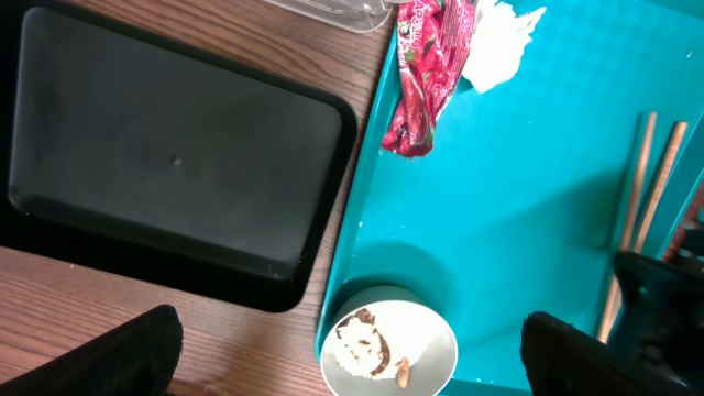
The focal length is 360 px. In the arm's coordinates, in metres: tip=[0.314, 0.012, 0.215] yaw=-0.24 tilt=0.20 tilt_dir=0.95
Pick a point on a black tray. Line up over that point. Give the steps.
Black tray: at (174, 152)
Where the gripper would land: (332, 171)
Gap right in the picture ≈ -0.130 m
Gap up in the picture ≈ 0.015 m
Picture right, in the arm's axes = (cos(yaw), sin(yaw)) = (cos(-0.24), sin(-0.24)) = (0.971, -0.238)
Picture up, in the arm's axes = (-sin(yaw), cos(yaw)) = (0.238, 0.971)
Move = gap right · picture right + gap up · picture up = -0.130 · (0.971, -0.238) + 0.015 · (0.238, 0.971) = (-0.123, 0.046) m
New position = tip + move = (0.314, 0.012) + (-0.123, 0.046) = (0.191, 0.058) m
Length of the move = √((-0.123)² + 0.046²) = 0.131 m
Lined up before the move (within 0.02 m)? 0.131 ≥ 0.02, so no
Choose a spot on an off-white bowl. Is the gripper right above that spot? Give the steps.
Off-white bowl: at (382, 297)
Where the gripper would land: (332, 171)
Gap right in the picture ≈ 0.043 m
Gap up in the picture ≈ -0.109 m
Picture right, in the arm's axes = (cos(yaw), sin(yaw)) = (cos(-0.24), sin(-0.24)) = (0.971, -0.238)
Picture up, in the arm's axes = (-sin(yaw), cos(yaw)) = (0.238, 0.971)
Move = gap right · picture right + gap up · picture up = 0.043 · (0.971, -0.238) + (-0.109) · (0.238, 0.971) = (0.016, -0.116) m
New position = tip + move = (0.314, 0.012) + (0.016, -0.116) = (0.330, -0.104) m
Length of the move = √(0.016² + (-0.116)²) = 0.117 m
Lined up (within 0.02 m)? 0.117 ≥ 0.02, so no
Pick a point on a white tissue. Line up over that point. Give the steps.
White tissue: at (504, 29)
Where the gripper would land: (332, 171)
Gap right in the picture ≈ 0.121 m
Gap up in the picture ≈ 0.109 m
Picture right, in the arm's axes = (cos(yaw), sin(yaw)) = (cos(-0.24), sin(-0.24)) = (0.971, -0.238)
Picture up, in the arm's axes = (-sin(yaw), cos(yaw)) = (0.238, 0.971)
Move = gap right · picture right + gap up · picture up = 0.121 · (0.971, -0.238) + 0.109 · (0.238, 0.971) = (0.143, 0.077) m
New position = tip + move = (0.314, 0.012) + (0.143, 0.077) = (0.457, 0.089) m
Length of the move = √(0.143² + 0.077²) = 0.162 m
Lined up before the move (within 0.02 m)? 0.162 ≥ 0.02, so no
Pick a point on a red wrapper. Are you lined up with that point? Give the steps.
Red wrapper: at (436, 21)
Where the gripper would land: (332, 171)
Gap right in the picture ≈ 0.073 m
Gap up in the picture ≈ 0.114 m
Picture right, in the arm's axes = (cos(yaw), sin(yaw)) = (cos(-0.24), sin(-0.24)) = (0.971, -0.238)
Picture up, in the arm's axes = (-sin(yaw), cos(yaw)) = (0.238, 0.971)
Move = gap right · picture right + gap up · picture up = 0.073 · (0.971, -0.238) + 0.114 · (0.238, 0.971) = (0.098, 0.093) m
New position = tip + move = (0.314, 0.012) + (0.098, 0.093) = (0.412, 0.105) m
Length of the move = √(0.098² + 0.093²) = 0.135 m
Lined up (within 0.02 m)? 0.135 ≥ 0.02, so no
